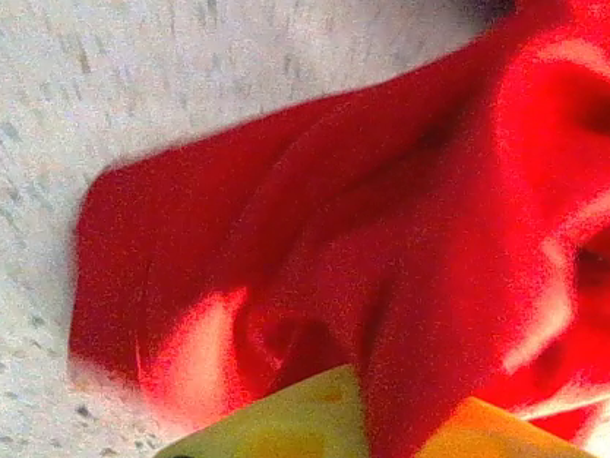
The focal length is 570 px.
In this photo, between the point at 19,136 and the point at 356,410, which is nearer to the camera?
the point at 356,410

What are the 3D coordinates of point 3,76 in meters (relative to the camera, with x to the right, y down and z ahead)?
(-0.078, -0.040, 0.154)

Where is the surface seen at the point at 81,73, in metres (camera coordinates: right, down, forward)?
(-0.061, -0.042, 0.160)

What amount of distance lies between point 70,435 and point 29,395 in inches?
0.57

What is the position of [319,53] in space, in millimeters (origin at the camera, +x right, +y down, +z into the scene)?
(5, -56, 180)

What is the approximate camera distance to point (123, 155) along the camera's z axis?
162 millimetres

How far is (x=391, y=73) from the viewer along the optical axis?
0.614 ft

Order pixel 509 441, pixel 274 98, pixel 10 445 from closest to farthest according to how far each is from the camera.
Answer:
pixel 509 441
pixel 10 445
pixel 274 98

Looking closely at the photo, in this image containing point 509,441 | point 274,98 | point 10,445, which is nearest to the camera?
point 509,441

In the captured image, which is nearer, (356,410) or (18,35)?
(356,410)

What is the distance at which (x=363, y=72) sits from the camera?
0.18 meters

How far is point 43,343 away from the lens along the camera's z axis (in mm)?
155

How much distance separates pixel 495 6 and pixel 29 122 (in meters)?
0.16

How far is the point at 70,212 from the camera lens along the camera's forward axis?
15.8 centimetres

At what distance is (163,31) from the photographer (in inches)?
6.54

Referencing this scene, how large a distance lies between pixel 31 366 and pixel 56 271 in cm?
2.4

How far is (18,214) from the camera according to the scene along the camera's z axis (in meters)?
0.15

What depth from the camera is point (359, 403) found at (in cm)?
7.9

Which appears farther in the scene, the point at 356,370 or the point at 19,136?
the point at 19,136

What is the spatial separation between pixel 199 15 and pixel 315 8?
0.04 m

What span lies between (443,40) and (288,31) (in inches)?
2.23

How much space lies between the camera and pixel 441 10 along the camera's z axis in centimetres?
19.4
